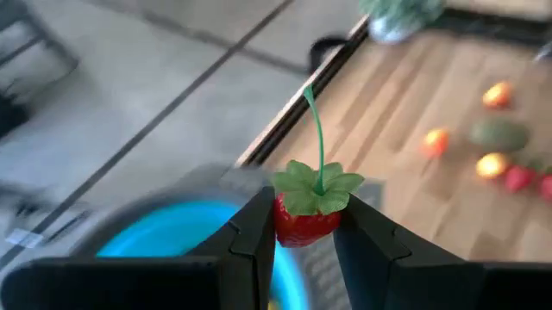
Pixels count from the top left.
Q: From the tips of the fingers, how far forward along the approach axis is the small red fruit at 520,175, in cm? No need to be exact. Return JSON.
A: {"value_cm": 24}
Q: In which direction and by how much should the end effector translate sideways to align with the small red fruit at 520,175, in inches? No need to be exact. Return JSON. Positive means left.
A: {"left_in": -12}
